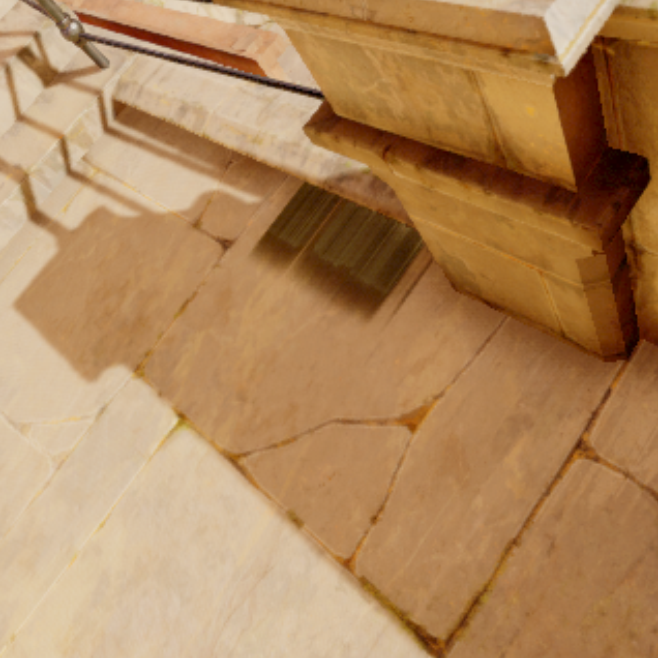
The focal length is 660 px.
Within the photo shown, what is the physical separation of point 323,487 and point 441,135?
1086 mm

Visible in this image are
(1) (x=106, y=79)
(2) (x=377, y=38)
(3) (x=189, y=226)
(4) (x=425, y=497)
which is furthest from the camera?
(1) (x=106, y=79)

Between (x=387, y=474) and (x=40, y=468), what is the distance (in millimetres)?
1306

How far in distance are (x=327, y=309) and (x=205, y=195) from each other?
857mm

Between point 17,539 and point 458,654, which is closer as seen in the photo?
point 458,654

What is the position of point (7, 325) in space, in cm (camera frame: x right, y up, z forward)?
(-137, 3, 284)

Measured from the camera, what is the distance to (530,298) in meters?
1.62

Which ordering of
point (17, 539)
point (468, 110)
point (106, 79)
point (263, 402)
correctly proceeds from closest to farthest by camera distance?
point (468, 110)
point (263, 402)
point (17, 539)
point (106, 79)

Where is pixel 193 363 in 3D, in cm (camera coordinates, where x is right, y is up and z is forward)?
(-46, -10, 229)

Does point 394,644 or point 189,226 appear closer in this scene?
point 394,644

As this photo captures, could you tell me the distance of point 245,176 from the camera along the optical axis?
259 centimetres

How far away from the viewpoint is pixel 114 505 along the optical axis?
7.14 feet

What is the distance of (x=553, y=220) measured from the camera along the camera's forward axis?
1.06m

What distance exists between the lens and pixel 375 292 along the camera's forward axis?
6.84ft

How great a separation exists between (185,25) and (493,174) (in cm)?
265

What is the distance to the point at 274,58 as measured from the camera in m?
2.88

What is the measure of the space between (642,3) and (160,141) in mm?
2540

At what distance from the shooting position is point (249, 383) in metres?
2.15

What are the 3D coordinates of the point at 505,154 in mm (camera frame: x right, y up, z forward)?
(296, 297, 1083)

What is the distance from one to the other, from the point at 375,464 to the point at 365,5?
126 centimetres

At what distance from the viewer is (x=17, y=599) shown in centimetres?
219

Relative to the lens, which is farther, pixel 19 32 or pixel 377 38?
pixel 19 32

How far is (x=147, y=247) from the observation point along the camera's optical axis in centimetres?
266
